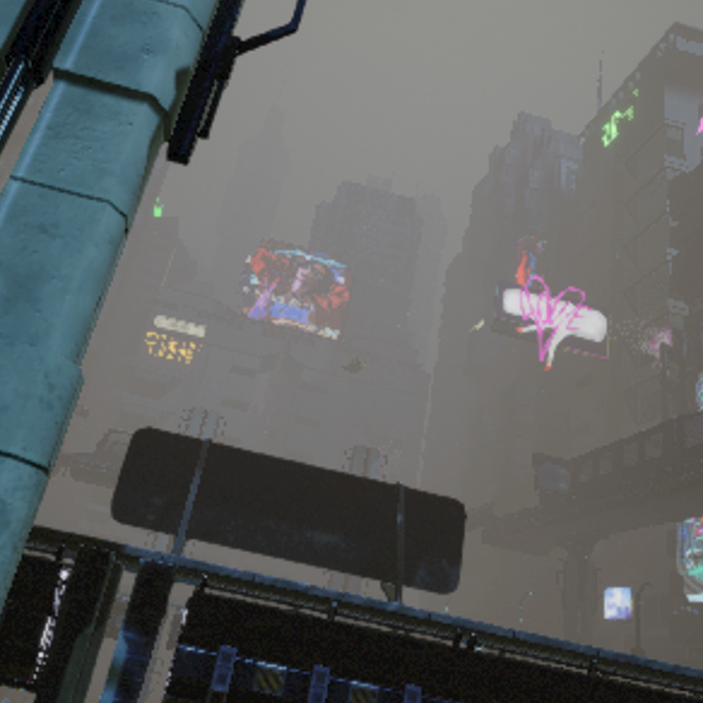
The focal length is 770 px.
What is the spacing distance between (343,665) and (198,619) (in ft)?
7.46

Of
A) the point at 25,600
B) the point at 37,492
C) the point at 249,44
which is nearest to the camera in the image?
the point at 37,492

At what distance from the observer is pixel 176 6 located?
5787mm

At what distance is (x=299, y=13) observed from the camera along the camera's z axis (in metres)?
6.44

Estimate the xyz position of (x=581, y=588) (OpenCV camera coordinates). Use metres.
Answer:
(17.28, 17.21, 61.96)

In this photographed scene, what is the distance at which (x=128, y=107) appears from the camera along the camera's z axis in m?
5.49

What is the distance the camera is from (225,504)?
17521 mm

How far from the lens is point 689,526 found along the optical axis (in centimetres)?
6115

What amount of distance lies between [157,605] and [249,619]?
51.1 inches

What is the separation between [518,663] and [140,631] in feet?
17.7

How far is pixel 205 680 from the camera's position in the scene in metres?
11.3

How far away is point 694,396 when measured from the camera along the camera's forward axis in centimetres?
6553

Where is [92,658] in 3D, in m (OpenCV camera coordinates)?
(-4.21, 4.82, 13.43)

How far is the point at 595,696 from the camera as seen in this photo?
480 inches

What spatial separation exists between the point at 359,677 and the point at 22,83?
9.99 m

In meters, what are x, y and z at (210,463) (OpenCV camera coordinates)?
(-3.15, 2.33, 17.71)

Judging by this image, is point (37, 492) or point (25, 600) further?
point (25, 600)

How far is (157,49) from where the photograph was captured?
5633 millimetres

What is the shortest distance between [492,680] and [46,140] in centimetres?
997

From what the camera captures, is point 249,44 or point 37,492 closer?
point 37,492

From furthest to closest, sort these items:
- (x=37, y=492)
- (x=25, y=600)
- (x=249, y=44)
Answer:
(x=25, y=600) → (x=249, y=44) → (x=37, y=492)

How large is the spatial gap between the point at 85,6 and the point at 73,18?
0.17 meters
